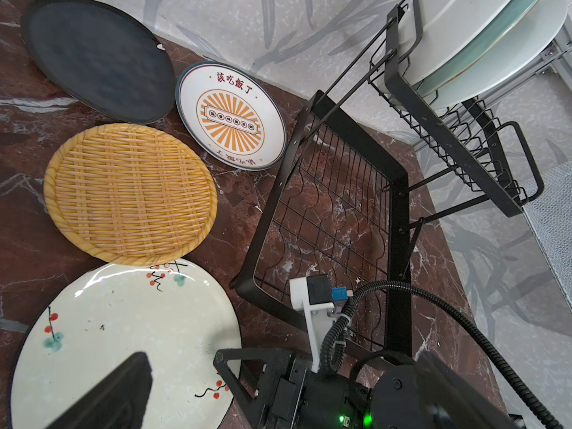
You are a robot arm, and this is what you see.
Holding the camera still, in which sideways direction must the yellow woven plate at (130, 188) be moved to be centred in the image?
right
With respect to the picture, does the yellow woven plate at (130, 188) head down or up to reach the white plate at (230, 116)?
up
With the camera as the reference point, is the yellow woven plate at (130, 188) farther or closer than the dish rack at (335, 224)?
closer
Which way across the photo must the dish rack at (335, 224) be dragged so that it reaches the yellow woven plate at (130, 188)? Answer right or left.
left
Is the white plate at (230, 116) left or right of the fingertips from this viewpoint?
left
